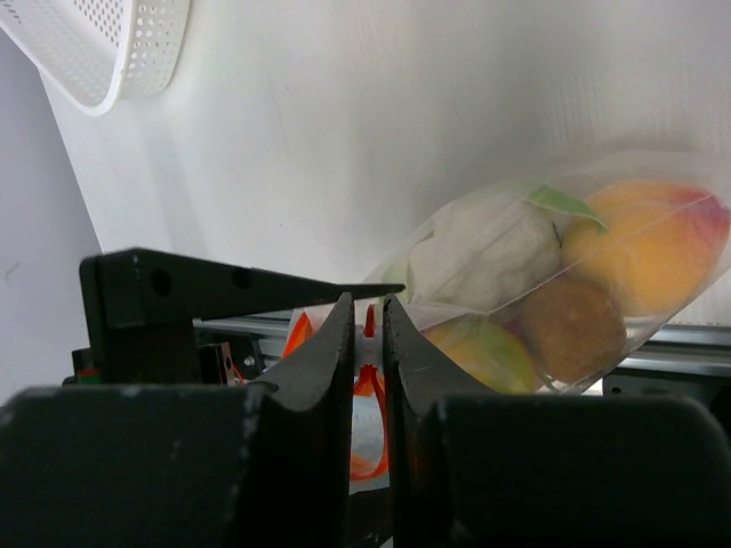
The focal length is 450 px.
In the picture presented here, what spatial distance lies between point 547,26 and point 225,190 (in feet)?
1.255

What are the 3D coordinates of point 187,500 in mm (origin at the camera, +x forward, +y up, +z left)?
(34, -17, 14)

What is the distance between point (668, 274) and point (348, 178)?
27.9 centimetres

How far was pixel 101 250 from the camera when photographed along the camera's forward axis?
0.821 metres

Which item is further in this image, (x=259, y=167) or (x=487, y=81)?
(x=259, y=167)

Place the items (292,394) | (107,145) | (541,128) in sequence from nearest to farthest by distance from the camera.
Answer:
(292,394) → (541,128) → (107,145)

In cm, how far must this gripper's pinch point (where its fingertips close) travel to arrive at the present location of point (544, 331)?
16.9

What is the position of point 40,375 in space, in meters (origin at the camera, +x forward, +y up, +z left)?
(0.737, -0.163, 0.552)

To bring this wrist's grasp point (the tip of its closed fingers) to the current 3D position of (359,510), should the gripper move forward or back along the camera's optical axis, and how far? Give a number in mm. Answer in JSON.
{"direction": "forward", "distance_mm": 44}

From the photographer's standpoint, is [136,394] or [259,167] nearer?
[136,394]

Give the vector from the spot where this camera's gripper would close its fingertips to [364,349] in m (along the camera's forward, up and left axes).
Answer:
(-0.016, -0.005, 0.001)

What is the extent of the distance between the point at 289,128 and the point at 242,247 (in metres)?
0.164

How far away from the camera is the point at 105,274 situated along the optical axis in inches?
5.39

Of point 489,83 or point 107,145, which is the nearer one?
point 489,83

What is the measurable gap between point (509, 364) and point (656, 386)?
5.64 inches

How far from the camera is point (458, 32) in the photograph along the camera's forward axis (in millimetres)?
344

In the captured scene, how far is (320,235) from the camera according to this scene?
18.72 inches

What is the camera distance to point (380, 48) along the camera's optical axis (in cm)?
38.2

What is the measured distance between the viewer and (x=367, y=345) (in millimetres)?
133

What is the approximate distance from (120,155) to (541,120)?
0.585m

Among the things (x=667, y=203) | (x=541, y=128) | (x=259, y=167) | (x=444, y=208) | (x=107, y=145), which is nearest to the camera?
(x=667, y=203)

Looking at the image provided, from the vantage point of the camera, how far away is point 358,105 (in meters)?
0.409

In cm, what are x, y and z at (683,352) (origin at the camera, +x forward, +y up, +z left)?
(31.9, -5.4, -22.6)

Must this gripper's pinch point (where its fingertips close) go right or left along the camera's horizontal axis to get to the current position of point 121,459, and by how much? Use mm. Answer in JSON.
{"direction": "left", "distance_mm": 17}

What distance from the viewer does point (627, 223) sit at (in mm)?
286

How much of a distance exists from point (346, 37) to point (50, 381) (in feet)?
2.433

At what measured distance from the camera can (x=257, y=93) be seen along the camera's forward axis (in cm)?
47.0
